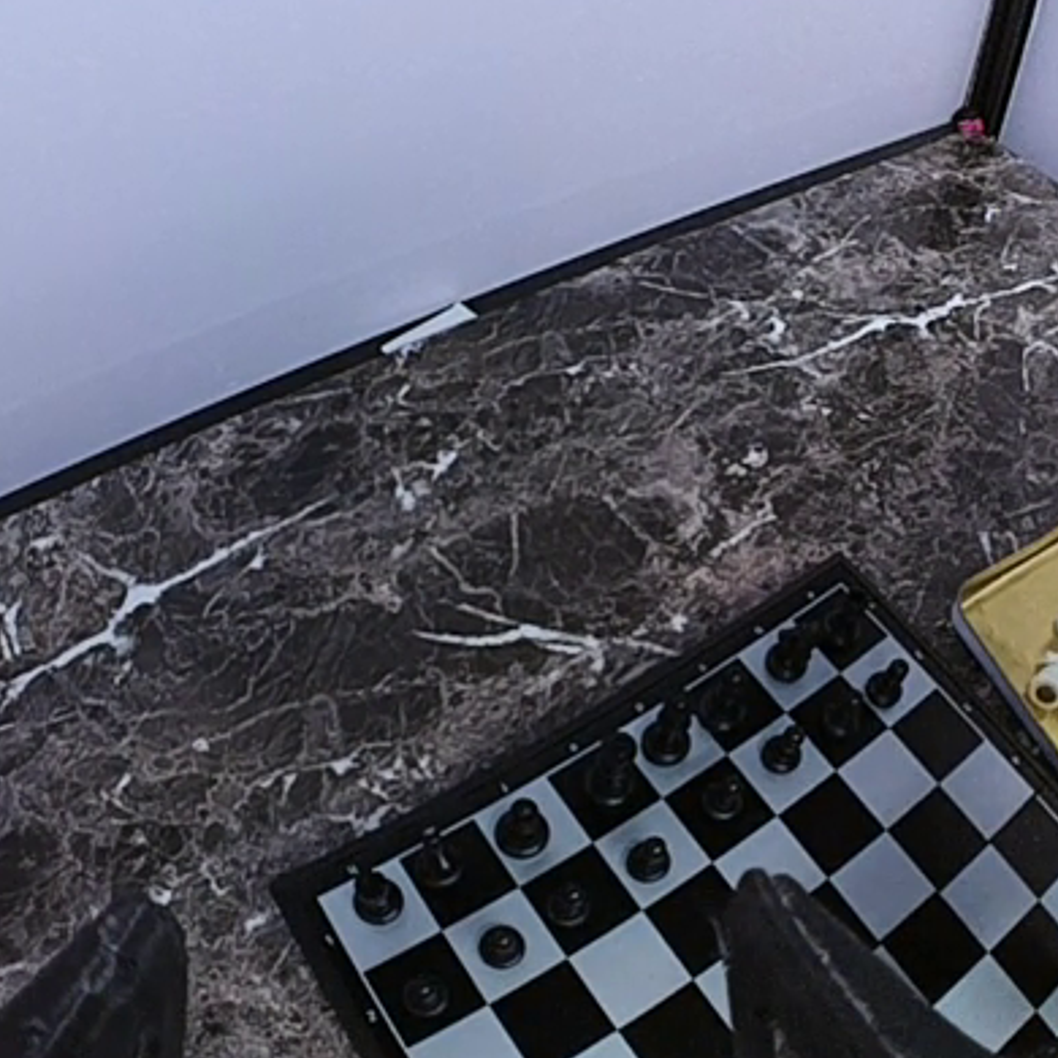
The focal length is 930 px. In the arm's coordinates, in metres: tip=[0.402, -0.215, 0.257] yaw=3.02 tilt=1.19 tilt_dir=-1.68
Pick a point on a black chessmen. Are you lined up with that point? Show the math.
Black chessmen: at (522, 831)
Spot straight below the gripper: below the picture
Offset right in the picture ≈ 0.018 m
Offset up in the picture ≈ 0.091 m
Picture right, in the arm's axes = (cos(yaw), sin(yaw)) = (cos(3.02), sin(3.02)) = (-0.993, 0.121)
Picture up, in the arm's axes = (-sin(yaw), cos(yaw)) = (-0.121, -0.993)
Move = offset right * picture right + offset up * picture up = 0.018 * (-0.993, 0.121) + 0.091 * (-0.121, -0.993) = (-0.029, -0.088) m
Target = tip + move = (0.402, -0.215) + (-0.029, -0.088) = (0.373, -0.303) m
Length of the move = sqrt((-0.029)^2 + (-0.088)^2) = 0.093 m
Lined up (within 0.02 m)? 0.093 >= 0.02, so no
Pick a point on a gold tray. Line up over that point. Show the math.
Gold tray: at (1010, 603)
Spot straight below the gripper: below the picture
Offset right in the picture ≈ 0.259 m
Offset up in the picture ≈ 0.185 m
Picture right, in the arm's axes = (cos(yaw), sin(yaw)) = (cos(3.02), sin(3.02)) = (-0.993, 0.121)
Picture up, in the arm's axes = (-sin(yaw), cos(yaw)) = (-0.121, -0.993)
Move = offset right * picture right + offset up * picture up = 0.259 * (-0.993, 0.121) + 0.185 * (-0.121, -0.993) = (-0.280, -0.152) m
Target = tip + move = (0.402, -0.215) + (-0.280, -0.152) = (0.122, -0.367) m
Length of the move = sqrt((-0.280)^2 + (-0.152)^2) = 0.319 m
Already lined up (within 0.02 m)? 0.319 >= 0.02, so no
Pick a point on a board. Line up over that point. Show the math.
Board: at (912, 820)
Spot straight below the gripper: below the picture
Offset right in the picture ≈ 0.170 m
Offset up in the picture ≈ 0.084 m
Picture right, in the arm's axes = (cos(yaw), sin(yaw)) = (cos(3.02), sin(3.02)) = (-0.993, 0.121)
Picture up, in the arm's axes = (-sin(yaw), cos(yaw)) = (-0.121, -0.993)
Move = offset right * picture right + offset up * picture up = 0.170 * (-0.993, 0.121) + 0.084 * (-0.121, -0.993) = (-0.179, -0.063) m
Target = tip + move = (0.402, -0.215) + (-0.179, -0.063) = (0.223, -0.278) m
Length of the move = sqrt((-0.179)^2 + (-0.063)^2) = 0.190 m
Already lined up (within 0.02 m)? 0.190 >= 0.02, so no
